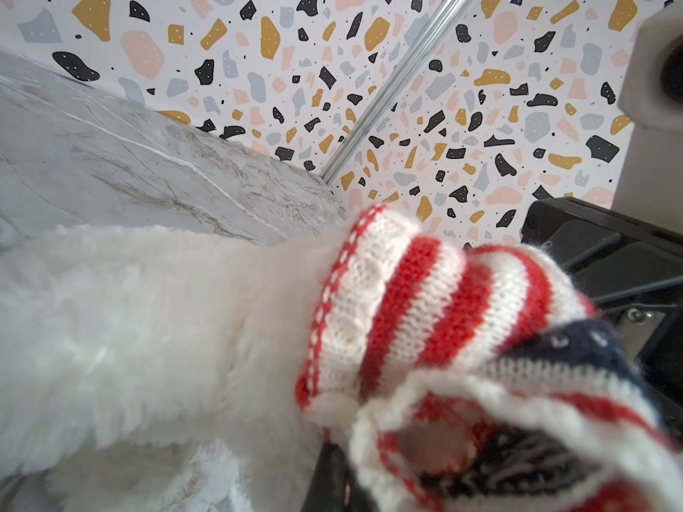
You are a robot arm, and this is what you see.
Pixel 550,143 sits 63 centimeters from the camera.
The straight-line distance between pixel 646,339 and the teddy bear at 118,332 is 19 centimeters.
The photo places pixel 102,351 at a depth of 10 centimeters.
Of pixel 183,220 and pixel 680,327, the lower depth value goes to pixel 680,327.
